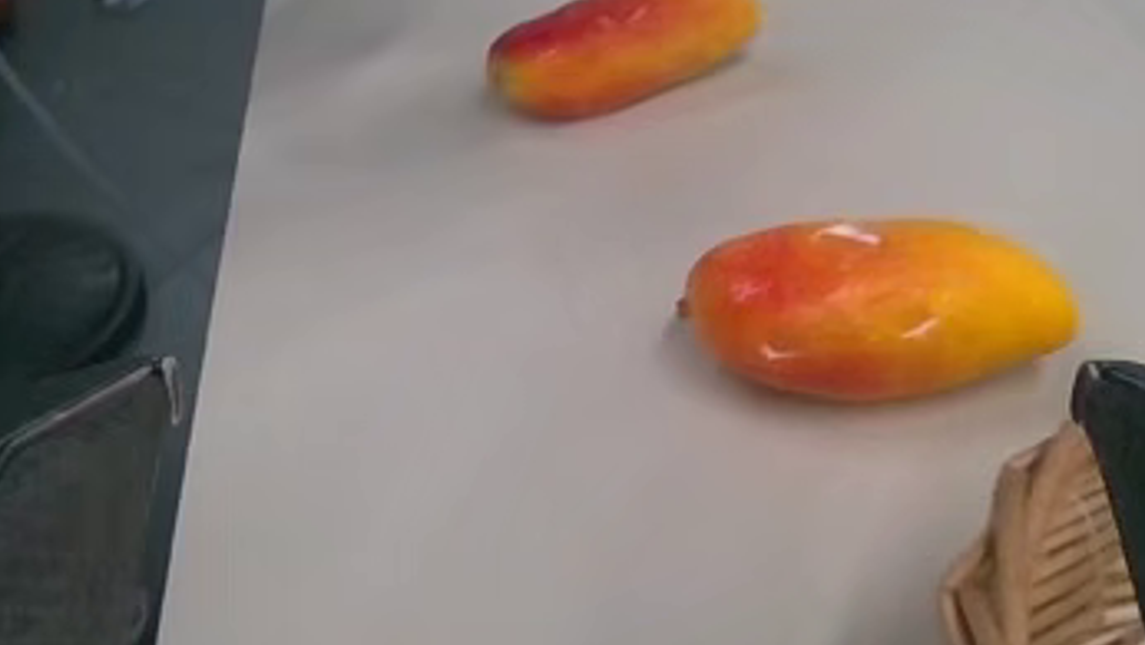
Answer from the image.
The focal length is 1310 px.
Quick one: is the mango located at 855,312 under 2.5cm wide? Answer: No.
Looking at this picture, how long is the mango located at 855,312? Reply in plain English. Answer: Roughly 11.0cm at its longest.
